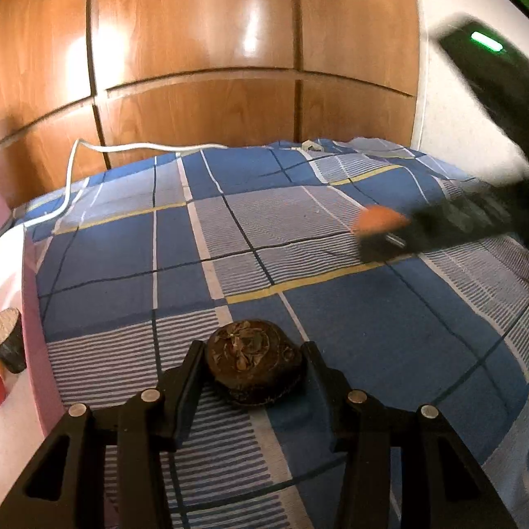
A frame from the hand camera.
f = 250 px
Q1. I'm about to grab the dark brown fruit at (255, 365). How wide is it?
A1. 3.6 cm

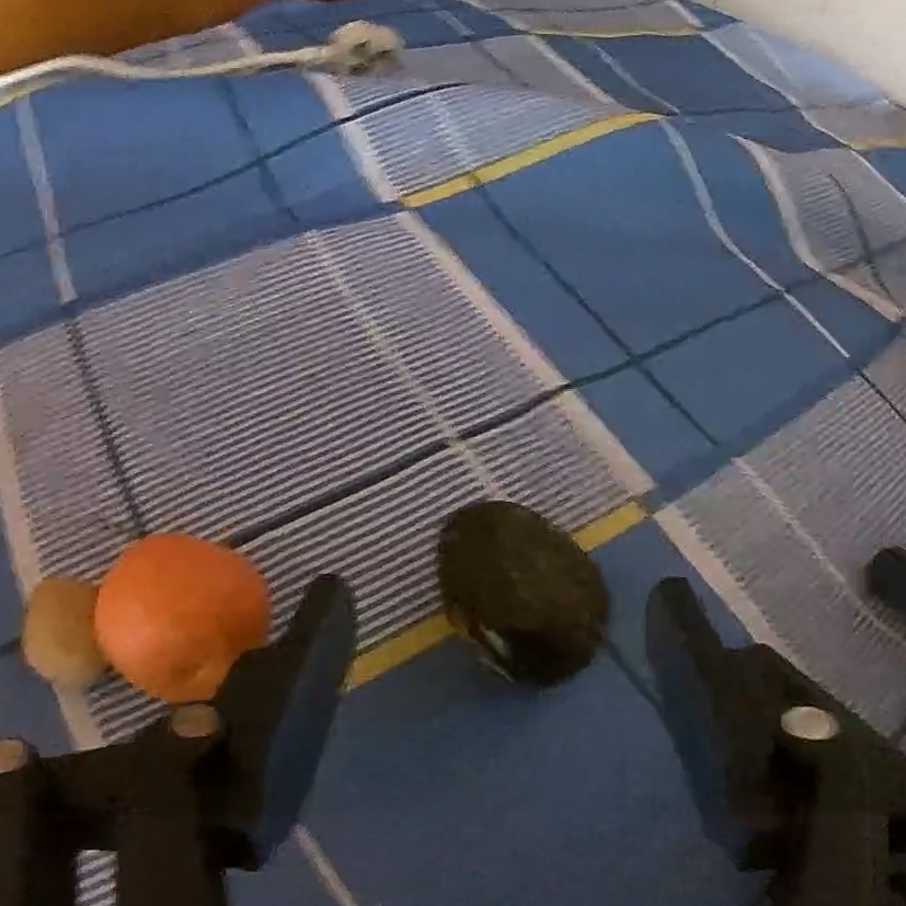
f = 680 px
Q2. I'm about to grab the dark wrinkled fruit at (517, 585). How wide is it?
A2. 3.3 cm

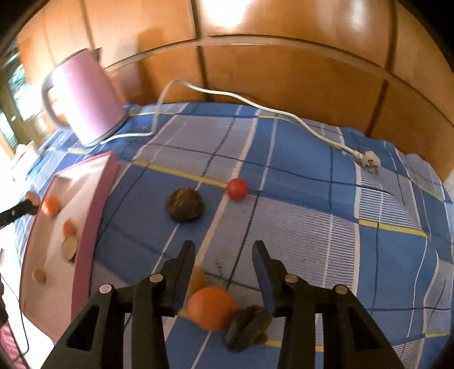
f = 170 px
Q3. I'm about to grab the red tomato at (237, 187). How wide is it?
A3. 2.4 cm

